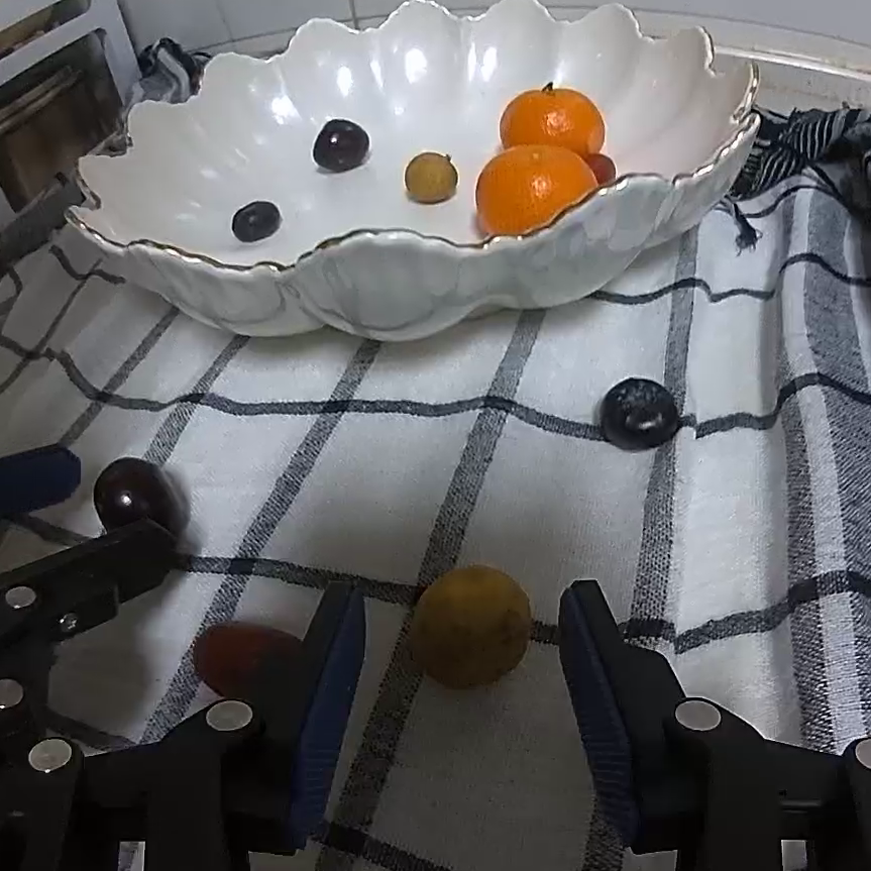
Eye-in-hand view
> If the yellow-brown round fruit located at column 473, row 625 drifted to the left in the image, would it gain clearance from the dark glossy plum?
No.
> If the photo were rotated 180 degrees, would the dark glossy plum be to the right or left of the yellow-brown round fruit located at column 473, row 625?
Right.
